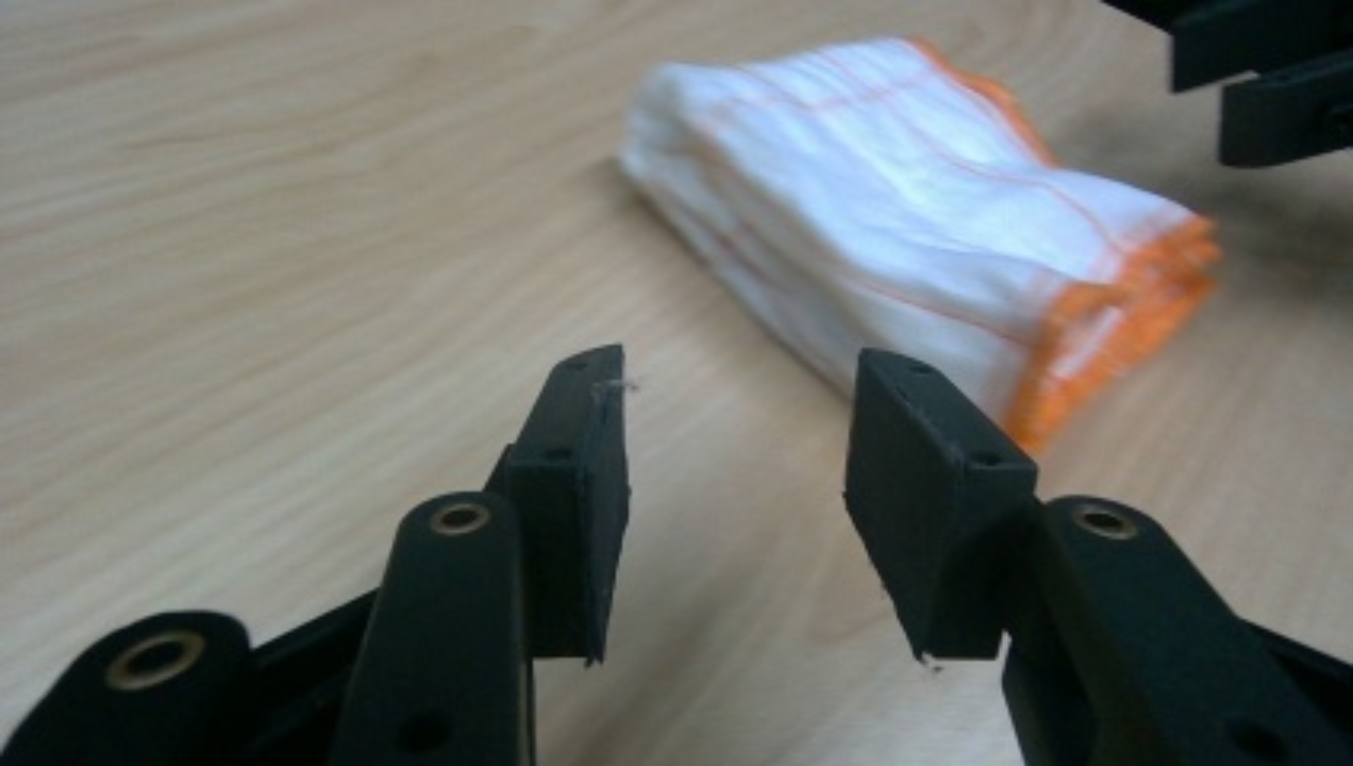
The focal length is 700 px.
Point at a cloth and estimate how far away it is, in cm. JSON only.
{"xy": [844, 167], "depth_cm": 18.6}
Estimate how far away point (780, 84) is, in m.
0.20
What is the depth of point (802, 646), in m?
0.14
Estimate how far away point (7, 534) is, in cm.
13.3
